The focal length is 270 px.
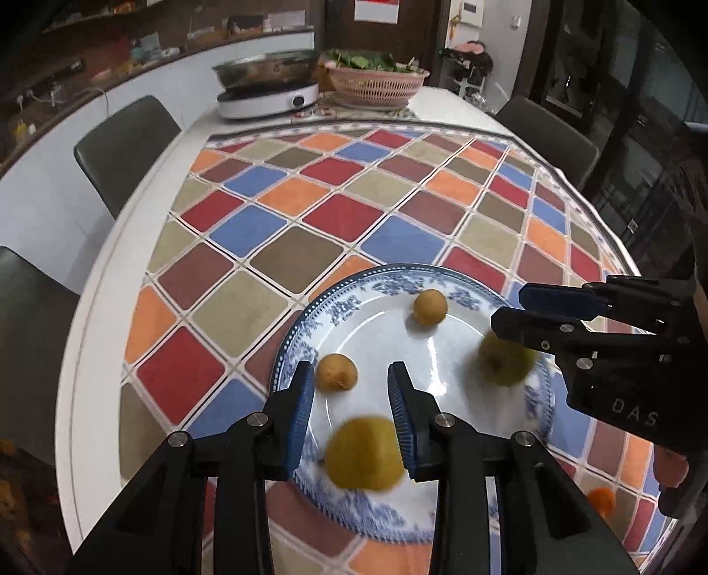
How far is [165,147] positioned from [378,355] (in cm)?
79.8

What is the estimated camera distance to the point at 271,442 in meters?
0.069

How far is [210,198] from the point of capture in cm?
31.3

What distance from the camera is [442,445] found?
0.222 feet

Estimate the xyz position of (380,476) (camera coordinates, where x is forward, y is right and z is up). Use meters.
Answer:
(0.122, 0.016, -0.093)

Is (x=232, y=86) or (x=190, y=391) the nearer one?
(x=190, y=391)

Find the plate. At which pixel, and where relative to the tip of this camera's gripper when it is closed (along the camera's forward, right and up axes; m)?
(292, 350), offset (0.060, -0.042, -0.001)

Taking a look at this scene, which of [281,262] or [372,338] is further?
[281,262]

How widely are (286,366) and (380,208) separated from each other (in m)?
0.207

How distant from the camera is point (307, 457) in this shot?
0.152 metres

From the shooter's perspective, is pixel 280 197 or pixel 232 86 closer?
pixel 280 197

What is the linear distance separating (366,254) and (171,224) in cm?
25.2

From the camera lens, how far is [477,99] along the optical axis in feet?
4.467

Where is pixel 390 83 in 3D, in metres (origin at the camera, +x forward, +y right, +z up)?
(0.433, 0.082, 0.456)

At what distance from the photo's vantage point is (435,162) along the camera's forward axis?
38.0cm

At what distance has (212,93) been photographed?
116.4cm

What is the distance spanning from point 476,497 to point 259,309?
211 mm

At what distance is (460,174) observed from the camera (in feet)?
1.194
